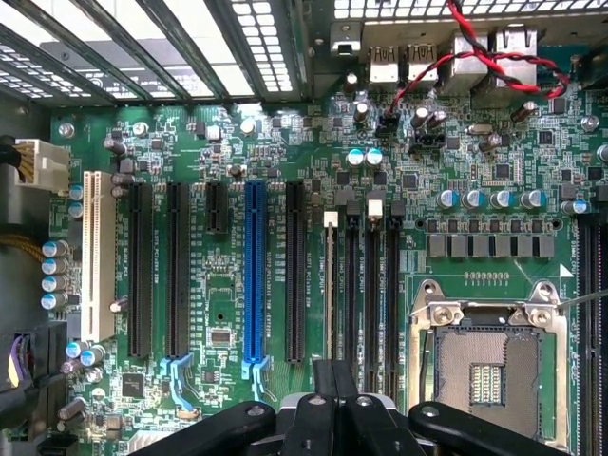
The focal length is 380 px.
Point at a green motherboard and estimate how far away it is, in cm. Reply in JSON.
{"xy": [368, 256], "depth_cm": 18.9}
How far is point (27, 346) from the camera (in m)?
0.174
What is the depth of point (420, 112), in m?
0.178
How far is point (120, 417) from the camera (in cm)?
19.8
